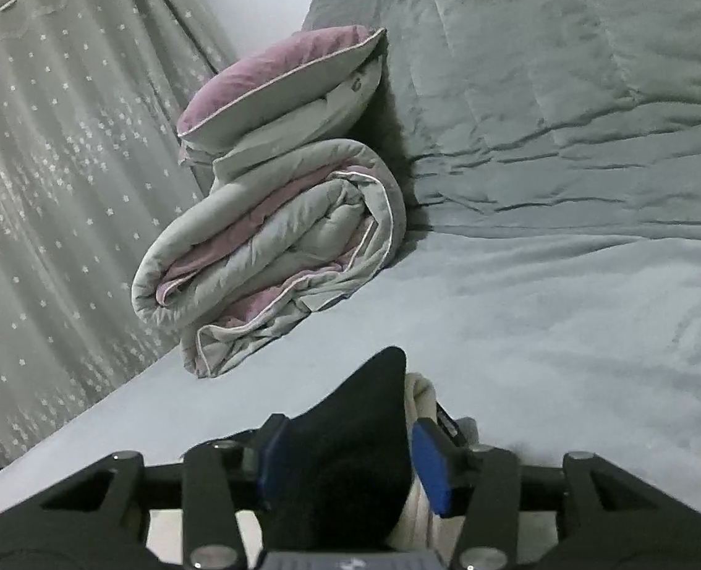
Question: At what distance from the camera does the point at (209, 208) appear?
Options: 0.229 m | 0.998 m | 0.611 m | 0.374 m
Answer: 0.611 m

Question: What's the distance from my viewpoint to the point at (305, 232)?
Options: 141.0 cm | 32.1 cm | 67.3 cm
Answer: 67.3 cm

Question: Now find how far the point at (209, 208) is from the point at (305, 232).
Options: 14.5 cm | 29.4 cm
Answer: 14.5 cm

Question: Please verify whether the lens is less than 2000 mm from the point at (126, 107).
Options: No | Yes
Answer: Yes

